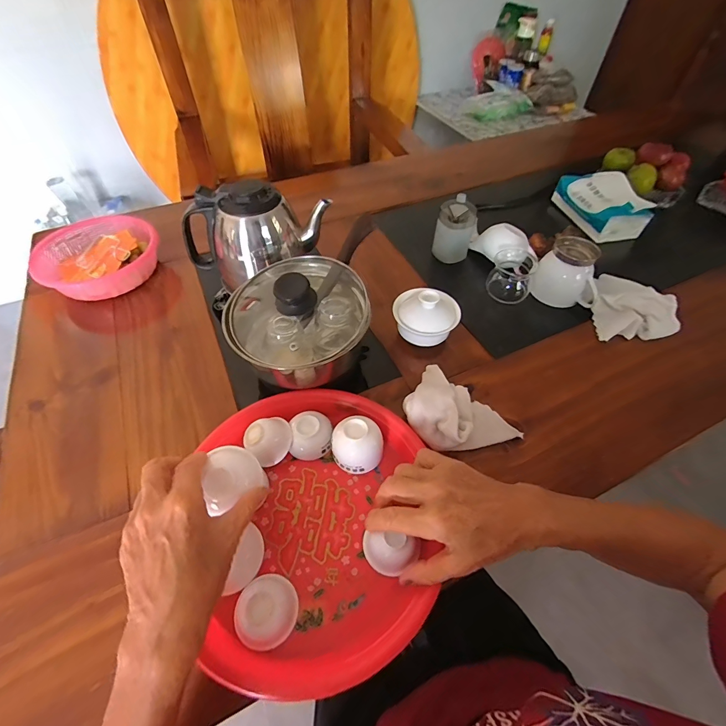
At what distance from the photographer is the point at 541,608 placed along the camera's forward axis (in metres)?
0.89

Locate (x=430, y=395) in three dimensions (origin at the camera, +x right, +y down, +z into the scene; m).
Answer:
(0.073, 0.035, 0.387)

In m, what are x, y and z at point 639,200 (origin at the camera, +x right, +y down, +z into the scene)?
(0.481, -0.281, 0.626)

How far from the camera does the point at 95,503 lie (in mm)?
361

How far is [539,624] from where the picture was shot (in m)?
0.88

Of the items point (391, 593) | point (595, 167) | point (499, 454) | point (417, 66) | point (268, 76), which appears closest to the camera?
point (391, 593)

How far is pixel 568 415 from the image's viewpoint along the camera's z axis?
1.445 ft

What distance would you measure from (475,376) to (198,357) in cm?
36.0

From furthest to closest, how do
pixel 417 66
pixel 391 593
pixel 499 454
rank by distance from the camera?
pixel 417 66
pixel 499 454
pixel 391 593

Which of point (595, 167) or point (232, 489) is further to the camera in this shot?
point (595, 167)

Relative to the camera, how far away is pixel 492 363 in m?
0.47

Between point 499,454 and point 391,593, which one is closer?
point 391,593

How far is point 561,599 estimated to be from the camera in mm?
885

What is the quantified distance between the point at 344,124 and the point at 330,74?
0.553 feet

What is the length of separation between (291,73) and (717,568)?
4.924 ft

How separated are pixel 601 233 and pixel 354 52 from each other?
1.09 m

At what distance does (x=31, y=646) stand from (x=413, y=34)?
188.4 centimetres

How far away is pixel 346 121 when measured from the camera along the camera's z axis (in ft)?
4.80

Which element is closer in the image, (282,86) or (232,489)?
(232,489)

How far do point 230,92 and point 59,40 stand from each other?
0.56 m

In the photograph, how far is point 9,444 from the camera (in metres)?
0.40

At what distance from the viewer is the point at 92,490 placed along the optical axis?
0.37 meters

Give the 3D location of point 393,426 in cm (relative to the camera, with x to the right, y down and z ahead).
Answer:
(3.3, 6.8, 38.7)
